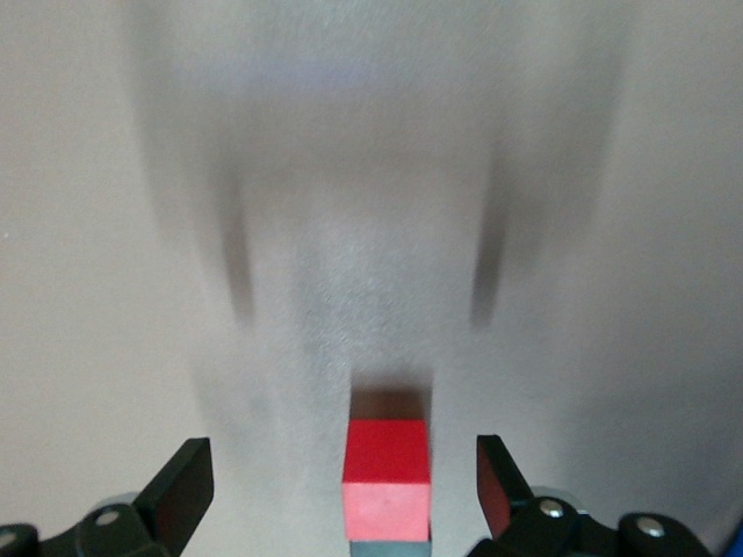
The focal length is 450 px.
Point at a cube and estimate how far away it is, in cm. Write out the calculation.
Pixel: (386, 467)
Endpoints: (343, 480), (430, 480)
Span in the image = 430 − 343 = 87 px
Real span ≈ 3.4 cm
Depth = focal length × real span ÷ span in the image = 450 × 3.4 ÷ 87 = 17.6 cm
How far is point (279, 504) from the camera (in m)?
0.23
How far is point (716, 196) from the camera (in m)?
0.16
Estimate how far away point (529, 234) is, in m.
0.17
